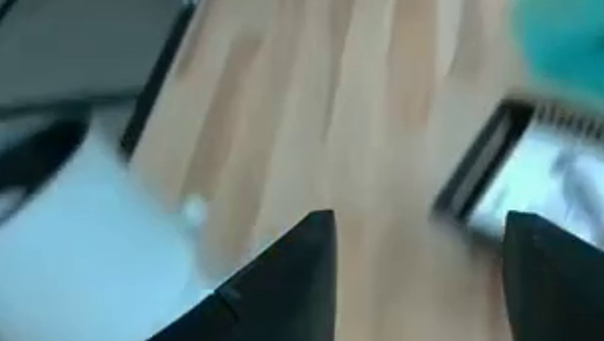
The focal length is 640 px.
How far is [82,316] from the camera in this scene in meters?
0.32

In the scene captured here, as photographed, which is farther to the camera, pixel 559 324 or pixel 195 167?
pixel 195 167

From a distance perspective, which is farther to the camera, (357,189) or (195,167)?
(195,167)

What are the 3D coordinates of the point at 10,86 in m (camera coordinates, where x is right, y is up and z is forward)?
(-1.086, 0.321, 2.530)

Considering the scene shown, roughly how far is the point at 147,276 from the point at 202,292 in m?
0.05

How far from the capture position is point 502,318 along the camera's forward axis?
1.293ft

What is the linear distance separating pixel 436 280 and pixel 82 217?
0.758 ft

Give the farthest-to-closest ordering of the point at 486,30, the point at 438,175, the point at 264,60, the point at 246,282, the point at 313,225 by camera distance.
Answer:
the point at 264,60 → the point at 486,30 → the point at 438,175 → the point at 313,225 → the point at 246,282

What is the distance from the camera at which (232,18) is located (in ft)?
2.29

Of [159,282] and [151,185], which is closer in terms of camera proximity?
[159,282]

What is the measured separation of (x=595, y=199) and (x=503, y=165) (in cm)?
6.3

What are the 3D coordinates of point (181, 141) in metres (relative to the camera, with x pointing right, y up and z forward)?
(-0.107, 0.027, 0.598)

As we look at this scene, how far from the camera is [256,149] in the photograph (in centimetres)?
56.1

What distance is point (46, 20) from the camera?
2.76 metres

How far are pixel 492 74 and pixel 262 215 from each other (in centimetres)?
22.1

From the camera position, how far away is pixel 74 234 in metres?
0.30

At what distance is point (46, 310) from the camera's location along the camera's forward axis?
1.015 ft

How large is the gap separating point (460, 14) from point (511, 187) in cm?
23.6

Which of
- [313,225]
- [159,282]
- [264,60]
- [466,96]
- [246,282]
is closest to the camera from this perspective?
[246,282]

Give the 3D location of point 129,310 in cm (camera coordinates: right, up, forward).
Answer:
(-8.3, -6.8, 32.9)

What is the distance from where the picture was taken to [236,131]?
583 mm

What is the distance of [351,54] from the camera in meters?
0.60

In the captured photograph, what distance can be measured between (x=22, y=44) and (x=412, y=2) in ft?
8.01
